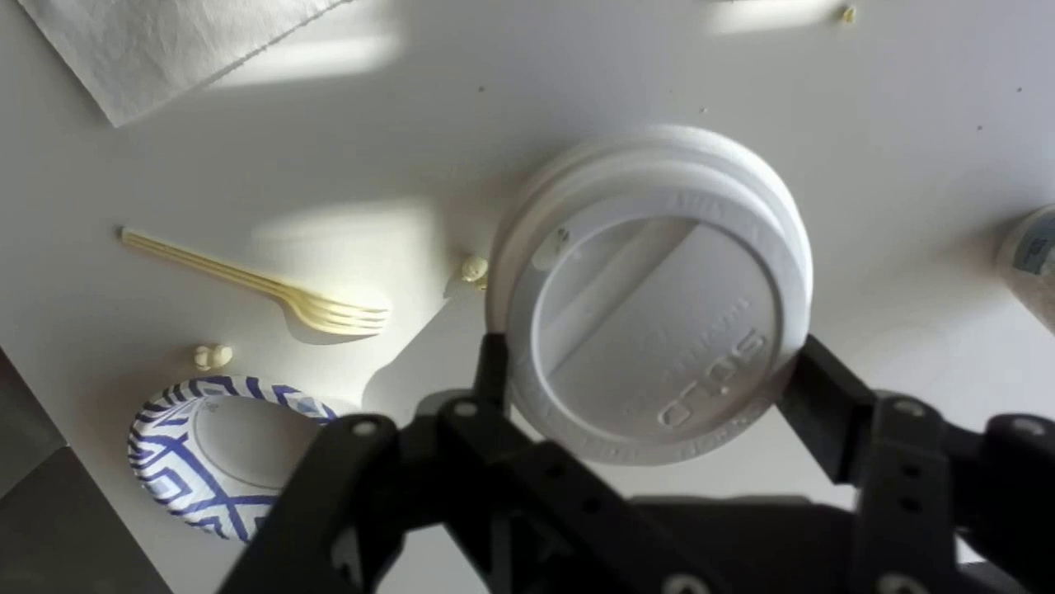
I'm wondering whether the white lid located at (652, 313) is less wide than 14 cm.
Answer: Yes.
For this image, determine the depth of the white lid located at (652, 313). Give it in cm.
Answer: 15.2 cm.
